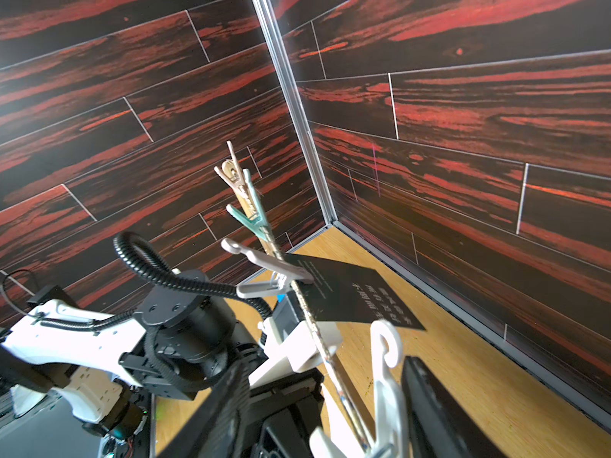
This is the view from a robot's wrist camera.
3D distance between the point at <220, 436> and the point at <421, 419>:
2 in
the point at <317, 159> behind the point at <220, 436> (depth):
34 in
farther item, the point at <421, 419> vs the point at <353, 162>:
the point at <353, 162>
larger camera distance the point at <286, 421> or the point at <577, 46>:
the point at <577, 46>
